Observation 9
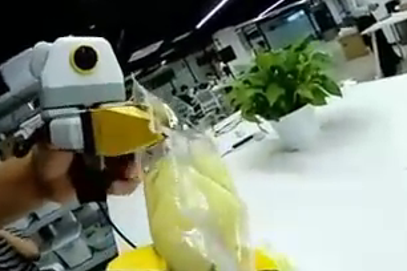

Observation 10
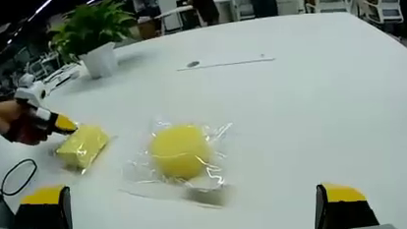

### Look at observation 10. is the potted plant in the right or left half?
left

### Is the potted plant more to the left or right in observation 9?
right

